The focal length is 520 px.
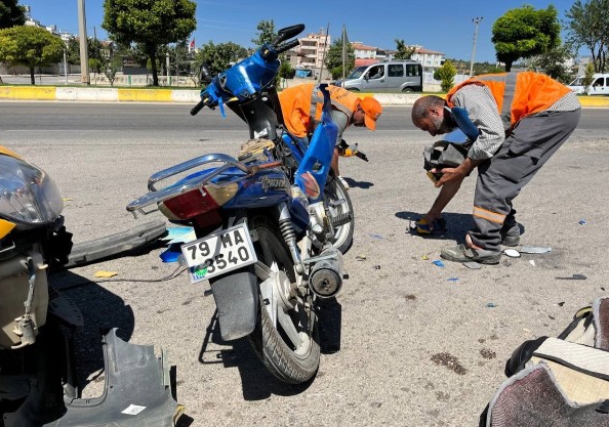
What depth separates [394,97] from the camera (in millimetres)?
21801

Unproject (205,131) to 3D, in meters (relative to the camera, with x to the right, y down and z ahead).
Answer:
(-2.26, -1.87, 11.76)

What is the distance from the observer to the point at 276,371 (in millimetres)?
2342

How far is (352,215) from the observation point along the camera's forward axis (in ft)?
14.9

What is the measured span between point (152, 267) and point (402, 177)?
175 inches

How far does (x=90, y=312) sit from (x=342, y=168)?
17.4ft

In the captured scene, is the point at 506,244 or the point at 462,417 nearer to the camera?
the point at 462,417

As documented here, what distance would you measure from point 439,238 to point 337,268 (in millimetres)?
2576

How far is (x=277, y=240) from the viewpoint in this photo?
8.91 ft

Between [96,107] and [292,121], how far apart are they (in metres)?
14.4

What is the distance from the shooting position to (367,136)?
11.5 metres

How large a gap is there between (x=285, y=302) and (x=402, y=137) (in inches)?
375

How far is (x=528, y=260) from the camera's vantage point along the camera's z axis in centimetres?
438

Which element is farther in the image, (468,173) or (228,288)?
(468,173)

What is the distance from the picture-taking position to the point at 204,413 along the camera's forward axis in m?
2.42

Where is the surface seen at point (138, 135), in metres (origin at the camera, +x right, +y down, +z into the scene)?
(-3.50, -1.65, 10.89)

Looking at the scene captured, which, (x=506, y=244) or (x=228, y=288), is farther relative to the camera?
(x=506, y=244)

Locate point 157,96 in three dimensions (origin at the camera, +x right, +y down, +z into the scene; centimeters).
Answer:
(-575, -457, 2016)

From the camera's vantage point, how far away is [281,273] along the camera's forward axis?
2.59m

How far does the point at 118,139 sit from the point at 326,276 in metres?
8.71

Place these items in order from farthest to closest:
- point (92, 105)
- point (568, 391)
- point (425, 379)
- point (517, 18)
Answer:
point (517, 18), point (92, 105), point (425, 379), point (568, 391)

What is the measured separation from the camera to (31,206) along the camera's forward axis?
2.01 meters

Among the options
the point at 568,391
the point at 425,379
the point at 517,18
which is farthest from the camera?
the point at 517,18
